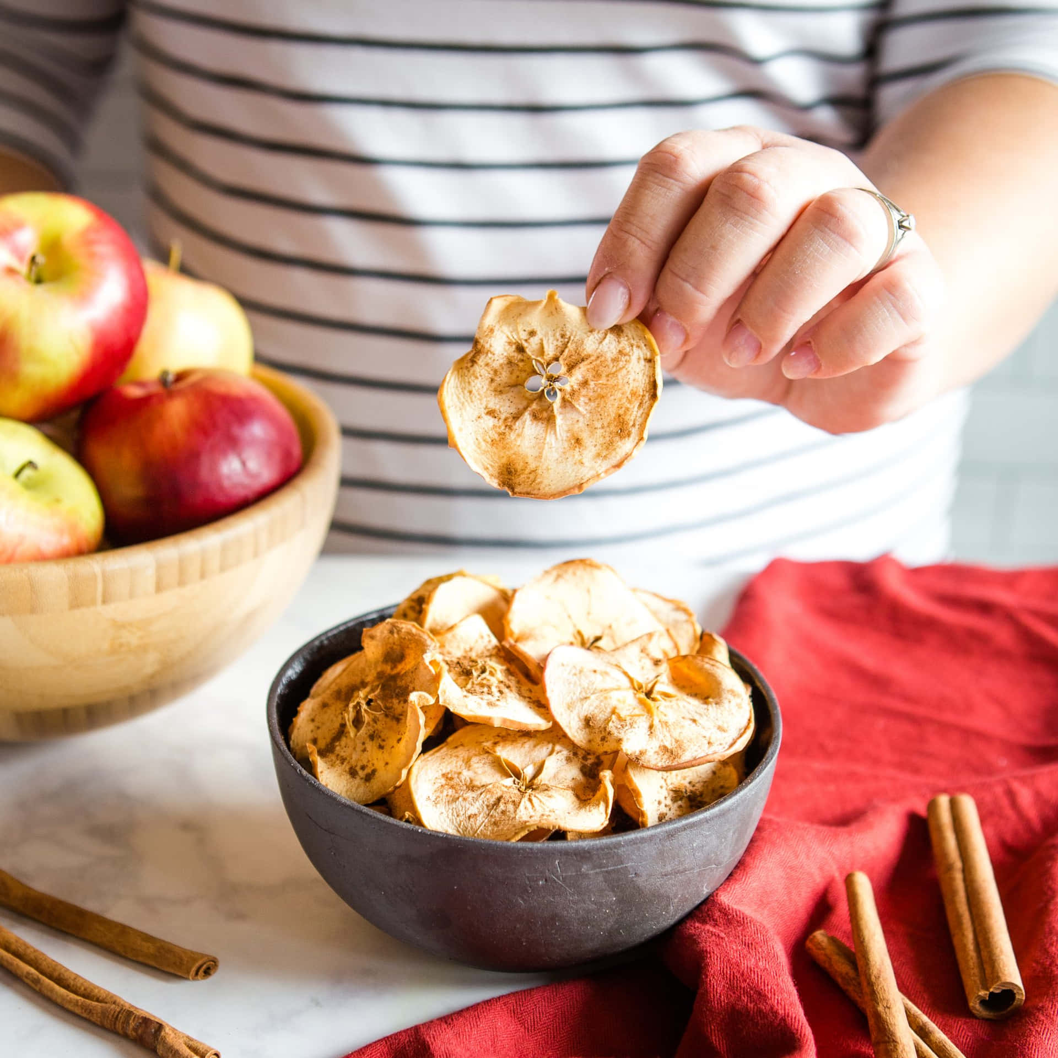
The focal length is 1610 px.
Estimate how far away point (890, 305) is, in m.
0.484
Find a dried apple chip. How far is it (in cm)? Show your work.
Pixel: (549, 396)
Endpoints: (446, 421), (659, 368)
Apparent size = sqrt((659 - 446)^2 + (421 - 368)^2) = 219 px
True size ≈ 6.6 cm
Depth = focal length * true size / apparent size = 1610 * 6.6 / 219 = 48.5 cm
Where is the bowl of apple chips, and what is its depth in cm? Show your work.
Pixel: (522, 766)
Endpoints: (276, 766), (771, 762)
Apparent size = sqrt((771 - 276)^2 + (766 - 762)^2) = 495 px
True size ≈ 13.7 cm
Depth = focal length * true size / apparent size = 1610 * 13.7 / 495 = 44.6 cm
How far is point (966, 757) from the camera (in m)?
0.573
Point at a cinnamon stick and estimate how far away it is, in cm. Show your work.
Pixel: (973, 908)
Endpoints: (946, 793), (1001, 1016)
Apparent size = sqrt((1001 - 946)^2 + (1016 - 793)^2) = 230 px
True size ≈ 6.9 cm
Depth = focal length * true size / apparent size = 1610 * 6.9 / 230 = 48.3 cm
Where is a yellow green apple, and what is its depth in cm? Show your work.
Pixel: (188, 326)
Endpoints: (147, 307), (253, 355)
Apparent size = sqrt((253 - 147)^2 + (355 - 307)^2) = 116 px
True size ≈ 4.5 cm
Depth = focal length * true size / apparent size = 1610 * 4.5 / 116 = 62.5 cm
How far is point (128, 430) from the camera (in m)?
0.549
